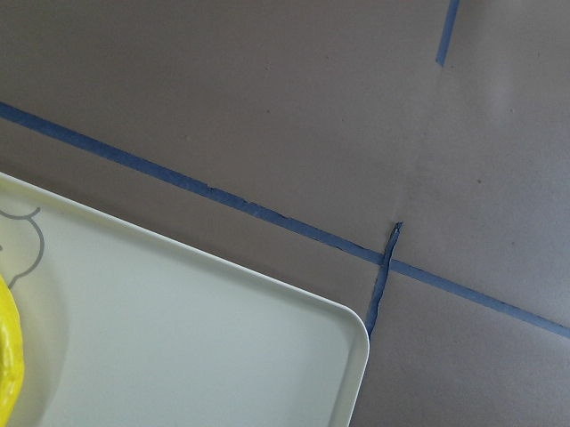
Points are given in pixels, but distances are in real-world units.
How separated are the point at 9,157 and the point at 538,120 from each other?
0.495 metres

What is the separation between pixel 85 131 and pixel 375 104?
24.4 centimetres

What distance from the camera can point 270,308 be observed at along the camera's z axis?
0.324 m

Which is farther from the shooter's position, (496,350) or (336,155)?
(496,350)

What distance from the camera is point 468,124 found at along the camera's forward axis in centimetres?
41.4

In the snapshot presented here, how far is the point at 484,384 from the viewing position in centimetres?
38.5

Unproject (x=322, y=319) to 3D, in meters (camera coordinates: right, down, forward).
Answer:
(0.030, 0.085, 0.336)

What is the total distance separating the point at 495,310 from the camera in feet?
1.311

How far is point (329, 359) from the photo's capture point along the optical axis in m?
0.335

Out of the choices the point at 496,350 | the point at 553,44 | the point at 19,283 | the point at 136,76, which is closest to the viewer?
the point at 19,283

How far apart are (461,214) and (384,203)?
86 mm

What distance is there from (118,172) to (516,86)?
409mm

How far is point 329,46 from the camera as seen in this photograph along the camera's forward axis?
370mm

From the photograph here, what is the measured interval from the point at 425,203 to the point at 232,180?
0.183 meters

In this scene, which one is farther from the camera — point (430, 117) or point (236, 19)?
point (430, 117)

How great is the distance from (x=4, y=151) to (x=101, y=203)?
0.230 feet

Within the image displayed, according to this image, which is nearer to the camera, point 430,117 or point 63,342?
point 63,342

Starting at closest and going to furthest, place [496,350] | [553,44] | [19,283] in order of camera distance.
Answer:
[19,283] < [496,350] < [553,44]

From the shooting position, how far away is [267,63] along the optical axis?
34.8cm

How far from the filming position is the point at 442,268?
384 millimetres

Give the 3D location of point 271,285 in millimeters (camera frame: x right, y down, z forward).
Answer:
(-11, 54, 321)

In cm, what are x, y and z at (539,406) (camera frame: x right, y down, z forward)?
(25.0, 18.8, 40.5)

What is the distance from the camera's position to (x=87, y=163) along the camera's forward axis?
11.53 inches
